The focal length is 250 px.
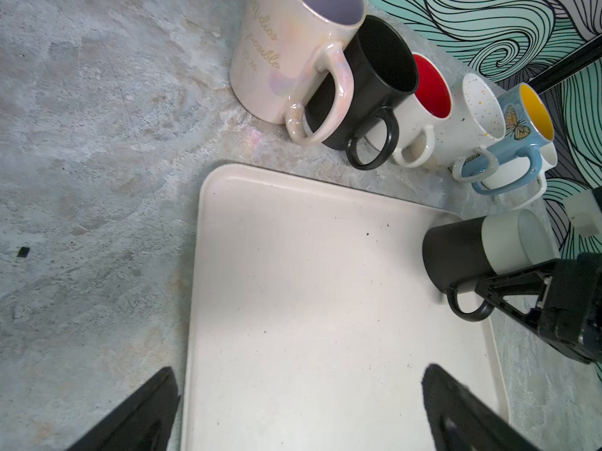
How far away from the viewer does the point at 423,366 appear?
0.929ft

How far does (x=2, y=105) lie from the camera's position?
0.577 feet

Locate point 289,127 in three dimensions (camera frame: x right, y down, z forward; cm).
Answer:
(-1.2, -9.4, 26.4)

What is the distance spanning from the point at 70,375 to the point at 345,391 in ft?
0.69

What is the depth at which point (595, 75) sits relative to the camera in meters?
0.59

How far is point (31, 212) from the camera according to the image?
0.548ft

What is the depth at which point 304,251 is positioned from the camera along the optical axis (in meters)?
0.25

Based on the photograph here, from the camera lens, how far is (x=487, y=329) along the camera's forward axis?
34.7 cm

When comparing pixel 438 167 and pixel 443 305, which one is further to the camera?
pixel 438 167

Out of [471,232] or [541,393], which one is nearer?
[471,232]

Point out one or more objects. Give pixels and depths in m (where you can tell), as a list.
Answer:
- blue mug (518,117): 0.333 m
- handle (466,310)
- pink mug (286,66): 0.213 m

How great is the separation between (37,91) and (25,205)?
8.3 centimetres

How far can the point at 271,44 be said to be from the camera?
202mm

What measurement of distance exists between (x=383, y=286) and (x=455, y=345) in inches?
5.01

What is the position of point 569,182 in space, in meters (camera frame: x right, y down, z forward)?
(0.632, -0.095, 0.604)

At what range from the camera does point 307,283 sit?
0.801ft

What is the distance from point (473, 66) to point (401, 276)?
0.61 m

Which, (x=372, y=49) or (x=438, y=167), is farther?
(x=438, y=167)
